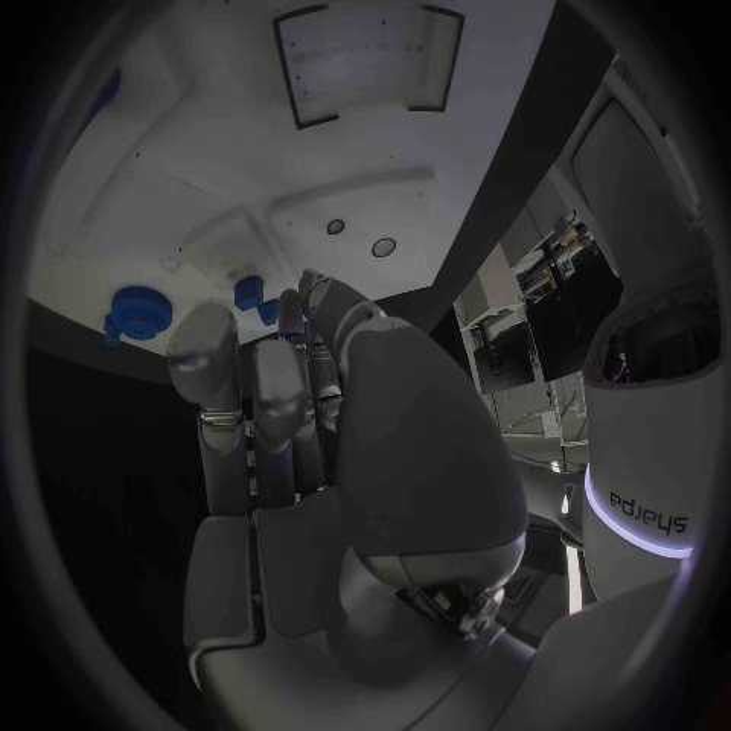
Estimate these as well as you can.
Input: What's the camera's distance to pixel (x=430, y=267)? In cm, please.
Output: Approx. 22.7 centimeters.
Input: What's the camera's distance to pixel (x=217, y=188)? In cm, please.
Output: Approx. 8.2 centimeters.
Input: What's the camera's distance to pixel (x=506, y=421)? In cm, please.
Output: Approx. 298.6 centimeters.
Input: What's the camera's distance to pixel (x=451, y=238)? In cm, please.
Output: Approx. 18.5 centimeters.
